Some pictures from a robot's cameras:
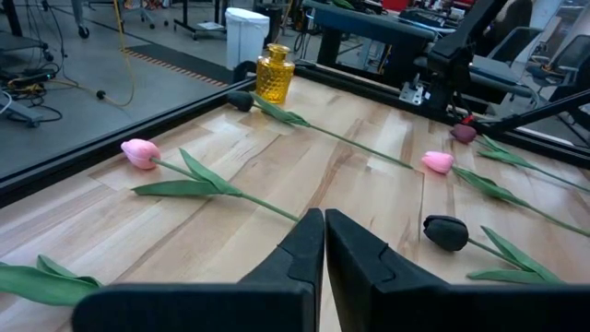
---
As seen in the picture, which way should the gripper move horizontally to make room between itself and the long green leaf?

Right

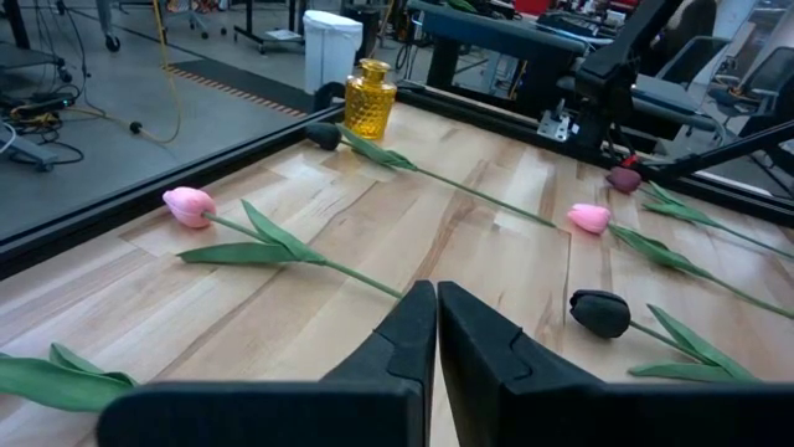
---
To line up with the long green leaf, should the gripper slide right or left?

Left

